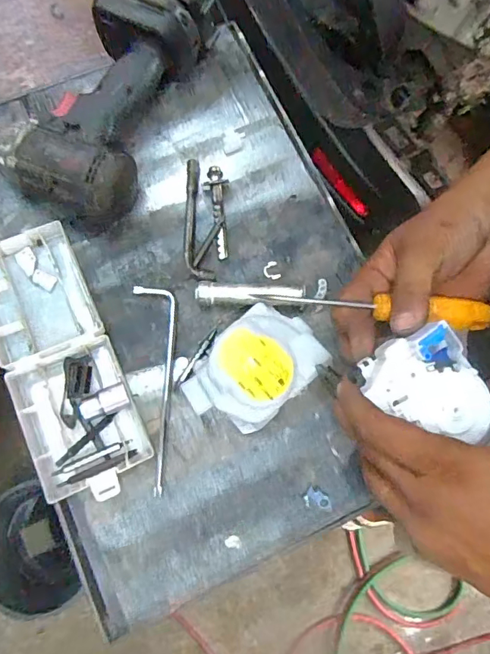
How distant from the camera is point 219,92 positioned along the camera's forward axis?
0.465 meters

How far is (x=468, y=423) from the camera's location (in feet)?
0.995

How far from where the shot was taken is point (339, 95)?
36.13 inches

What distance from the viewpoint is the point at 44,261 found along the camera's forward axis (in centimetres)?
41.4

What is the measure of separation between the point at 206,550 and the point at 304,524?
0.081m

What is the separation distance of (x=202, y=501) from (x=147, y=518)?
0.148 feet

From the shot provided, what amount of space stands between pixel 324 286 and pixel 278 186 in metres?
0.107

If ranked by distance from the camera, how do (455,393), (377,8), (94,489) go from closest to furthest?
(455,393) → (94,489) → (377,8)

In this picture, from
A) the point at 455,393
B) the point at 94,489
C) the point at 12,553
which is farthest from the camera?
the point at 12,553

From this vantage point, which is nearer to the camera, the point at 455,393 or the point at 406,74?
the point at 455,393

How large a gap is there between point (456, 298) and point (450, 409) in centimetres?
9.6

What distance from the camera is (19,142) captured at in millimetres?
379

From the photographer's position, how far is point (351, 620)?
1150 mm

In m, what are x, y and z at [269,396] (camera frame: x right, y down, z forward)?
(0.019, 0.054, 0.371)

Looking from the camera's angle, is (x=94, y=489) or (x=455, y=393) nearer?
(x=455, y=393)

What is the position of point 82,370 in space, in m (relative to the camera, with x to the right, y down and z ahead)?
(-0.136, 0.036, 0.393)

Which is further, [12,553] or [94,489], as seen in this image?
[12,553]

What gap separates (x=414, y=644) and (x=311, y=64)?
1.299 m

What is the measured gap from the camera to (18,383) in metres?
0.392

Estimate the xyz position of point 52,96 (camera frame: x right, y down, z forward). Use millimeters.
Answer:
(-186, -222, 449)

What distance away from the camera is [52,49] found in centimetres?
143.6

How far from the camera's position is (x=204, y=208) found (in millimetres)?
442

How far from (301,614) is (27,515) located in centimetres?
68.2
